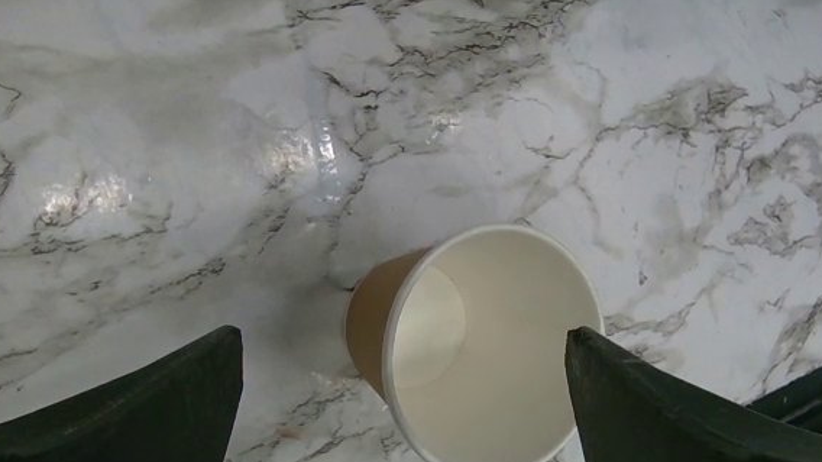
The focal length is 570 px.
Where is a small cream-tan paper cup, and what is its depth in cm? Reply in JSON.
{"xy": [475, 351], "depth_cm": 27.3}
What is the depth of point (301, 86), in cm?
25.2
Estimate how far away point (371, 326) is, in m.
0.202
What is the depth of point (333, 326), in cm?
26.2
